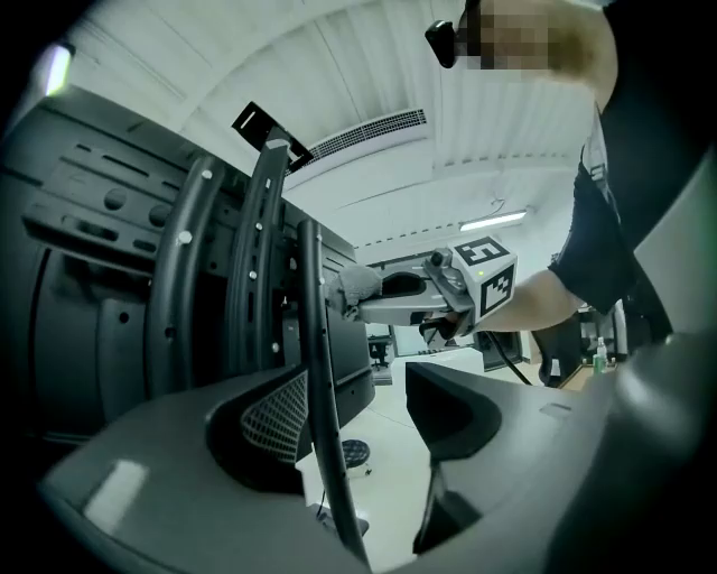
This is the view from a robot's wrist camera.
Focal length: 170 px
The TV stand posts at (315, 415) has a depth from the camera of 0.237 metres.
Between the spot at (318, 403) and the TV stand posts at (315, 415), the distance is 0.024 metres.
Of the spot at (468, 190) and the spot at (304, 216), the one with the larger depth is the spot at (468, 190).
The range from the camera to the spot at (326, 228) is 0.673 metres.
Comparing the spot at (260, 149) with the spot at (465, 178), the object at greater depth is the spot at (465, 178).
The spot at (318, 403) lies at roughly 0.243 metres from the camera.
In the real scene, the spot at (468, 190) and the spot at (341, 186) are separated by 1.953 metres, point to point.
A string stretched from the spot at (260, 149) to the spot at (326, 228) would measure 0.375 metres.
